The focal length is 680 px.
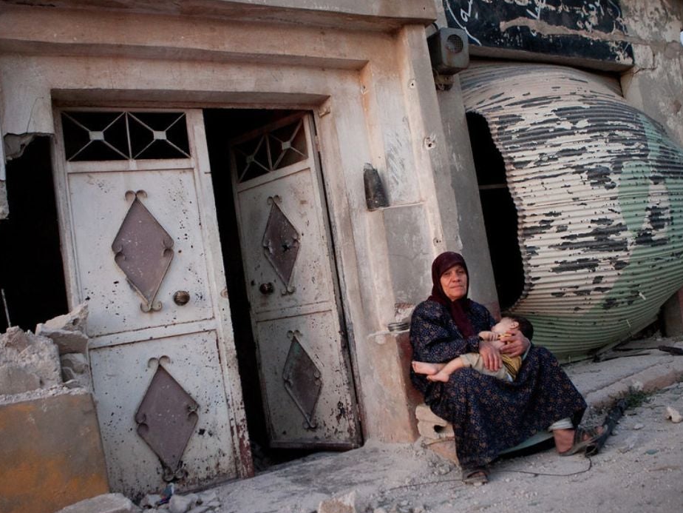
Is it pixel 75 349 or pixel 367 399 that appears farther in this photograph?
pixel 367 399

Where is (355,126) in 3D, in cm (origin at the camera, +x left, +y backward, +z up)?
(-10, -471, 89)

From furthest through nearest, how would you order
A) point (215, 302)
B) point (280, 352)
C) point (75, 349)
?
1. point (280, 352)
2. point (215, 302)
3. point (75, 349)

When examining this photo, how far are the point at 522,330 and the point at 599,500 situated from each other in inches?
53.7

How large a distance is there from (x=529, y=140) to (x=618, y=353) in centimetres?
220

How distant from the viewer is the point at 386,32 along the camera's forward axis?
4.78 meters

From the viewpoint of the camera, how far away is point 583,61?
264 inches

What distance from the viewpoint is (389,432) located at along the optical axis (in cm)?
441

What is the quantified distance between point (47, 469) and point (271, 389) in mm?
2429

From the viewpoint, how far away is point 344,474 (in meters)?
3.99

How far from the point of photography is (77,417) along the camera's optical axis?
290 cm

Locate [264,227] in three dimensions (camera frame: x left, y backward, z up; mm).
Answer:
(577, -5071, 215)

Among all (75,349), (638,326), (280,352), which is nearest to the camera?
(75,349)

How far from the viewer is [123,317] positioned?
13.0ft

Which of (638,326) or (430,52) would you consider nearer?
(430,52)

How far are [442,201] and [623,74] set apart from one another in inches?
147

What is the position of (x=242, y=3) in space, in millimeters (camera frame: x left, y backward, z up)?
(580, -3944, 1474)

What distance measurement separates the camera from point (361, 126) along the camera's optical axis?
473cm

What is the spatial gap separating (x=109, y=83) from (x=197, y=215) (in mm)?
956

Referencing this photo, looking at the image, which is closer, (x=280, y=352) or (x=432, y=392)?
(x=432, y=392)

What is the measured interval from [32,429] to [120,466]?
1.10 m

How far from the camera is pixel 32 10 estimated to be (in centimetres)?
351

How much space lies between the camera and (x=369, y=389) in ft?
14.9
